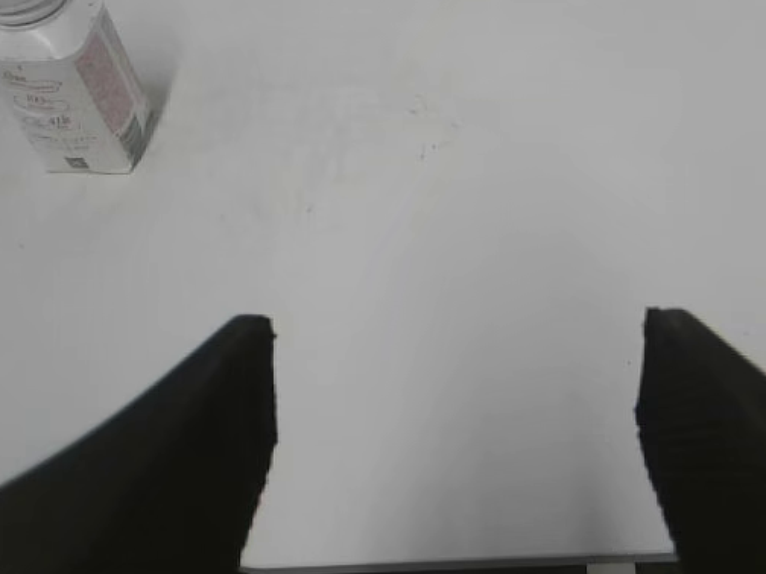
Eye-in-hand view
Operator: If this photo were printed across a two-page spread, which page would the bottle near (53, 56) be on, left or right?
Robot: left
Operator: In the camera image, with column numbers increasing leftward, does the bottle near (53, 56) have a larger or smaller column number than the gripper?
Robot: larger
